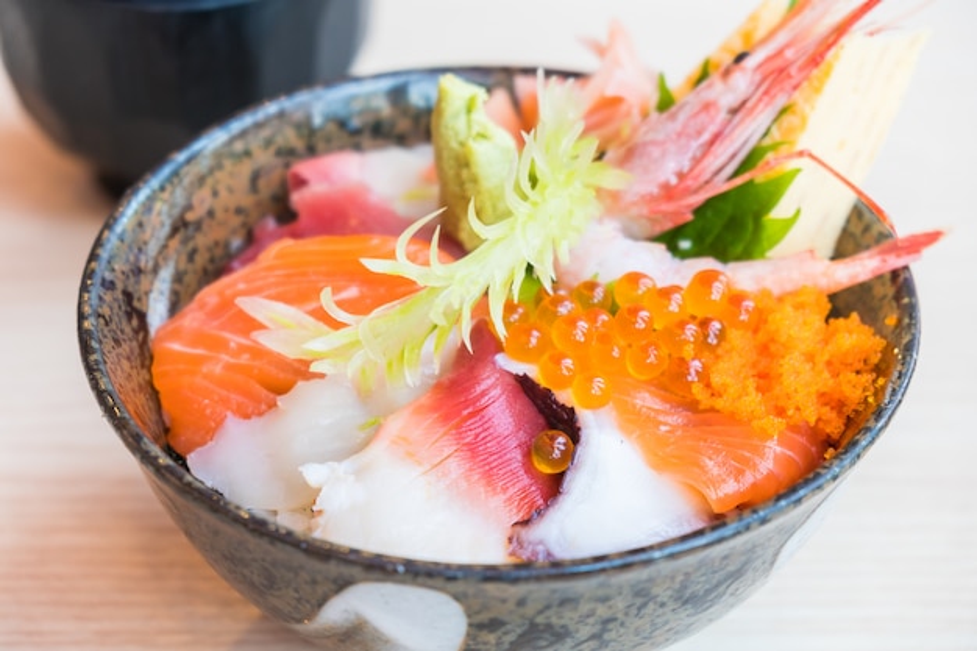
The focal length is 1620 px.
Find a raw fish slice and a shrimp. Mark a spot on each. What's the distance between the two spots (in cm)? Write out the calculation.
Raw fish slice: at (228, 348), depth ≈ 29.0 cm
Shrimp: at (751, 277), depth ≈ 28.8 cm
Difference across the image ≈ 9.4 cm
Depth difference = 29.0 − 28.8 = 0.2 cm
Total distance = √(difference across the image² + depth difference²) = √(9.4² + 0.2²) = 9.4 cm
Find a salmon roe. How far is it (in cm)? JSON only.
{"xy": [626, 331], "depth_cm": 27.2}
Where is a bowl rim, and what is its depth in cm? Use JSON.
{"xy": [414, 565], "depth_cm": 23.1}
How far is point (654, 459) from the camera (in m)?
0.263
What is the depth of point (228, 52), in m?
0.382
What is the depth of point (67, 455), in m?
0.342
